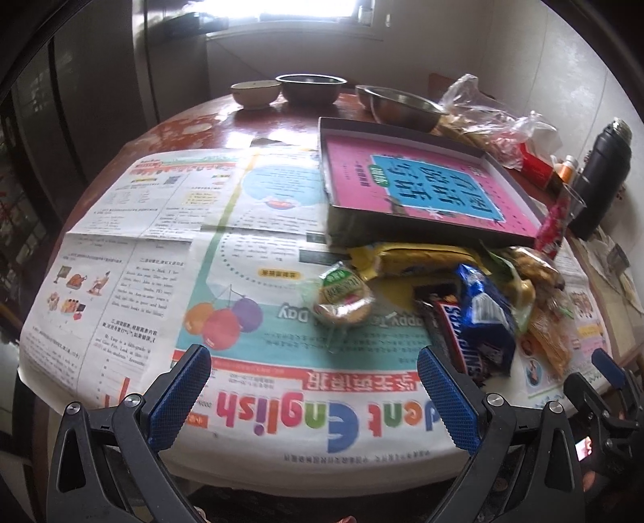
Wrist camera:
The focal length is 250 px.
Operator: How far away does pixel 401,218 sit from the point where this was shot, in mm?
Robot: about 176 mm
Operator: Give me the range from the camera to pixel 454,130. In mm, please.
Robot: about 391 mm
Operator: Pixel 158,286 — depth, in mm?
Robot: about 168 mm
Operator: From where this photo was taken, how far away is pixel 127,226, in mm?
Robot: about 204 mm
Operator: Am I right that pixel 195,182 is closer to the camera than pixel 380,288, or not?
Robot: no
